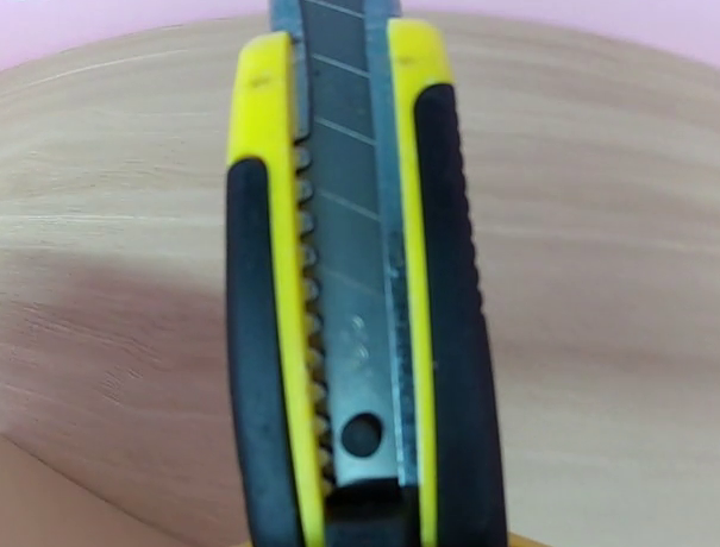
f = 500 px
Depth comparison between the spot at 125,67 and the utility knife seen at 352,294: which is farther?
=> The spot at 125,67 is further away.
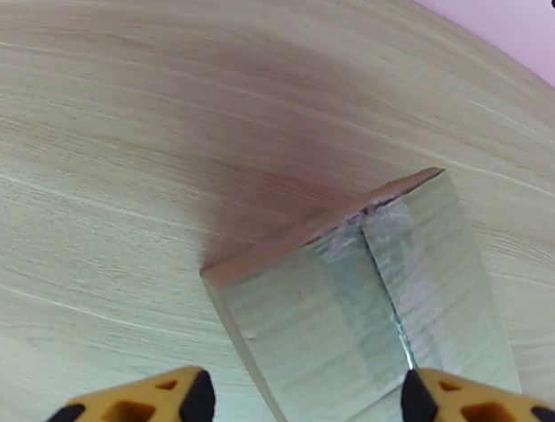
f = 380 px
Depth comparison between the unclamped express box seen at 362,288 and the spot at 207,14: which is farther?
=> The spot at 207,14 is further away.
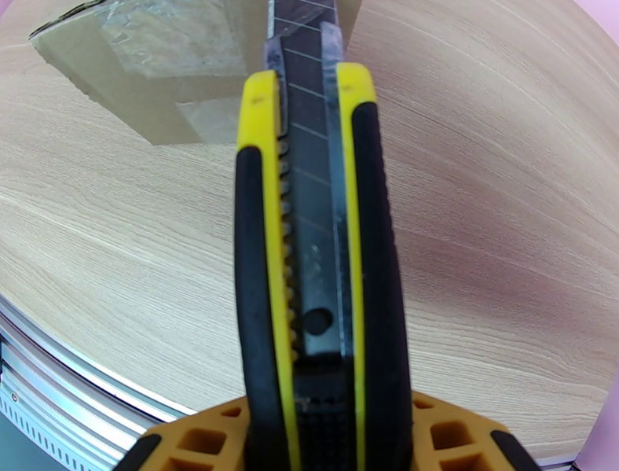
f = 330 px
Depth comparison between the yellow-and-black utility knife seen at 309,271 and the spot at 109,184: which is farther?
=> The spot at 109,184 is further away.
